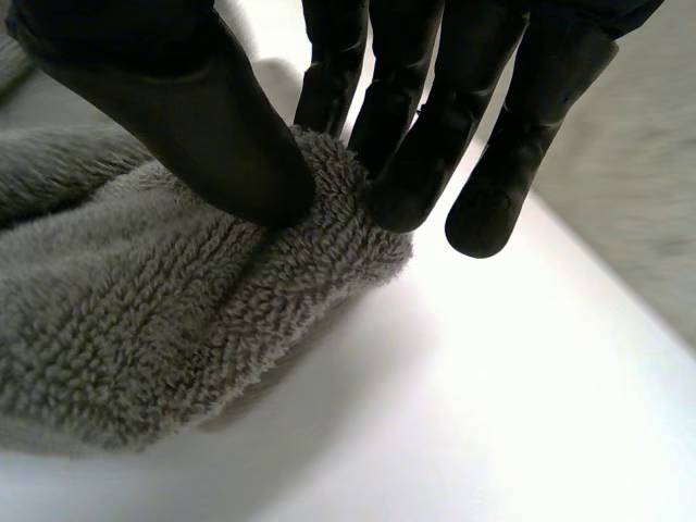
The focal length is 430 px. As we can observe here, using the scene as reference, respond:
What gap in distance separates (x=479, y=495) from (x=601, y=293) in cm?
32.4

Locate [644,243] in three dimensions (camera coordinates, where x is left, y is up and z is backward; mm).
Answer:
(-377, 18, -533)

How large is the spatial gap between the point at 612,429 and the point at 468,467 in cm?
16.2

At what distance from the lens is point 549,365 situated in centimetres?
39.5

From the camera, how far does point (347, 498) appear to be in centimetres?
27.1

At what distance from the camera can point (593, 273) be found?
53.6 centimetres

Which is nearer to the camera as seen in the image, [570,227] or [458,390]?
[458,390]

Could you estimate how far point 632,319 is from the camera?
50.4 centimetres

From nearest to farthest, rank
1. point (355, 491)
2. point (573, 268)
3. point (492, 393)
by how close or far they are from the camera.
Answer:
1. point (355, 491)
2. point (492, 393)
3. point (573, 268)

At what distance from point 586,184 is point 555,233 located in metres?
0.09

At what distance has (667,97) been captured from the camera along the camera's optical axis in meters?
0.50

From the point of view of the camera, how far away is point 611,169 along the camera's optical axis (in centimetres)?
54.8

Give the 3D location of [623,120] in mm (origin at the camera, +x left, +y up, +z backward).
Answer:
(-352, 173, -534)

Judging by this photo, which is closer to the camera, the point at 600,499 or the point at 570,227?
the point at 600,499

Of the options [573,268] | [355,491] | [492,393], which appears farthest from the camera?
[573,268]

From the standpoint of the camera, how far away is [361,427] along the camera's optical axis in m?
0.30

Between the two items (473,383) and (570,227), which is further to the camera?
(570,227)

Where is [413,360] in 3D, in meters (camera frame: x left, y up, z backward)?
(-0.056, -0.083, -0.347)

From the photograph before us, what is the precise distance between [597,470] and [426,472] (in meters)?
0.16

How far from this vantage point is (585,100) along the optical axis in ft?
1.83

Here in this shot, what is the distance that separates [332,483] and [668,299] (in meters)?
0.49

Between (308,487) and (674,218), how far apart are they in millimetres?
522

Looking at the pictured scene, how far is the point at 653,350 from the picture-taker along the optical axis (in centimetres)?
47.8
